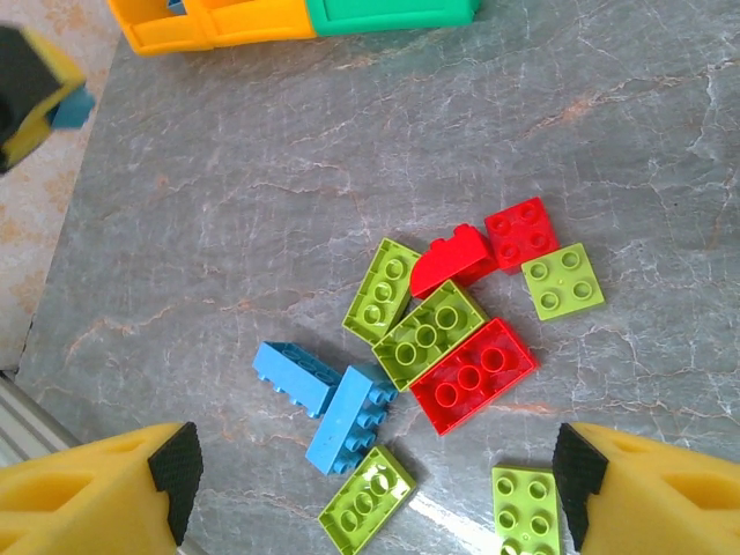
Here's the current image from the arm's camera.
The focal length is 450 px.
Considering the location of the lime brick at <561, 278>, what displacement along the camera's left/right, up/down and forward/back would the red lego at <491, 361> need to reach it? (Unit: millimeters) right 32 mm, up 44 mm, back 12 mm
The lime brick at <561, 278> narrower than 74 mm? yes
Horizontally in the photo, is the path from the green container at <350, 17> to the red lego at <491, 361> to the right or to the left? right
